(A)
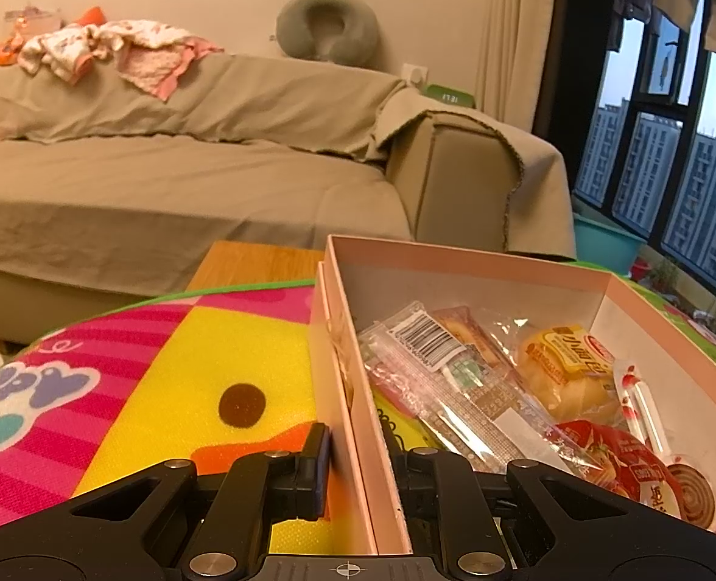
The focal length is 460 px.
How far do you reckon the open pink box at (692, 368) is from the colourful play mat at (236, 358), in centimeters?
24.3 centimeters
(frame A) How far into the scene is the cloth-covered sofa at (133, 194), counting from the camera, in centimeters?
76.5 centimeters
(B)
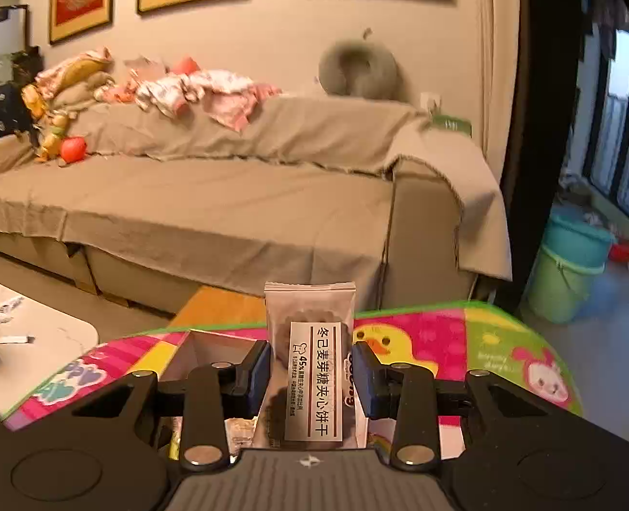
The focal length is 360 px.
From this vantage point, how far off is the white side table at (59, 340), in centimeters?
56.6 centimeters
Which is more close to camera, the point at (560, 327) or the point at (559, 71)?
the point at (559, 71)
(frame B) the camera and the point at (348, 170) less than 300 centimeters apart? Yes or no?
yes
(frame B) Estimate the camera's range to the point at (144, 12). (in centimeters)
150.9 centimeters
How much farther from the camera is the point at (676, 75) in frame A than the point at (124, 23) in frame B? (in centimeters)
66.3 centimeters
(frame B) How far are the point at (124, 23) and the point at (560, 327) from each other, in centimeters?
276.1 centimeters
